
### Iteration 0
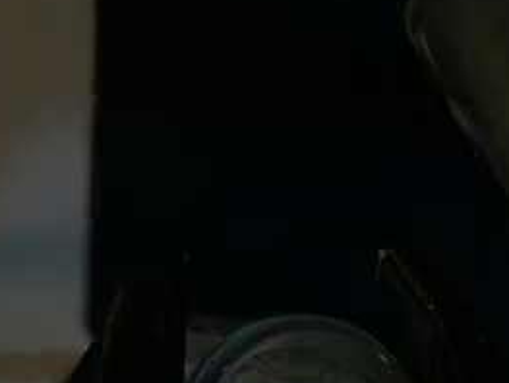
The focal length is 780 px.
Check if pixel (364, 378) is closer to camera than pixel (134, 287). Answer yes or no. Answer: yes

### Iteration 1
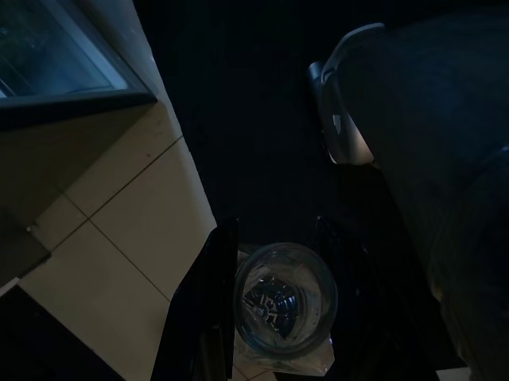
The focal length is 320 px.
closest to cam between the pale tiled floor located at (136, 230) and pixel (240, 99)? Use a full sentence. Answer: Comparing the pale tiled floor located at (136, 230) with pixel (240, 99), the nearer to the camera is pixel (240, 99).
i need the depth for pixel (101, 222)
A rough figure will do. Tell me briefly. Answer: The camera depth at pixel (101, 222) is 828 mm.
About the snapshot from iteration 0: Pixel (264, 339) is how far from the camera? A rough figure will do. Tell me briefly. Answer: Pixel (264, 339) is at a depth of 87 mm.
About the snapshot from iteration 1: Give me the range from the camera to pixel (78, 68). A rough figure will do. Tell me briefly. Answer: The distance from the camera to pixel (78, 68) is 507 mm.
